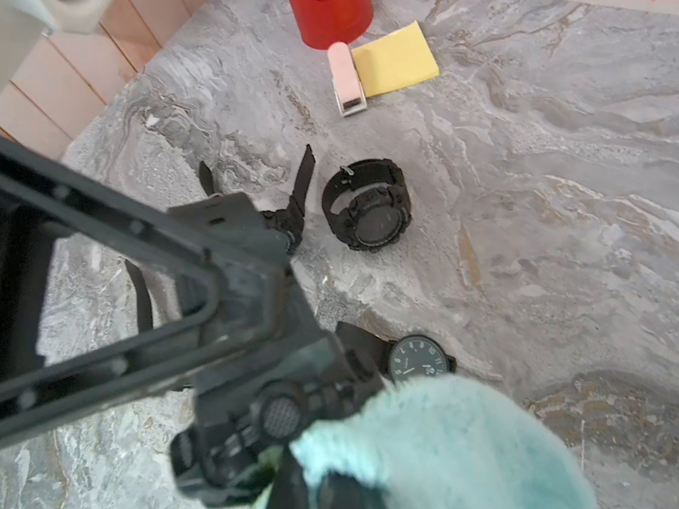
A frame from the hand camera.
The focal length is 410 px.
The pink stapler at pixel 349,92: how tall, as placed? It stands 4.0 centimeters high.
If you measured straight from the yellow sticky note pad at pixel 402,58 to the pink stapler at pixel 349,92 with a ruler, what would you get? They're about 8.0 centimeters apart.
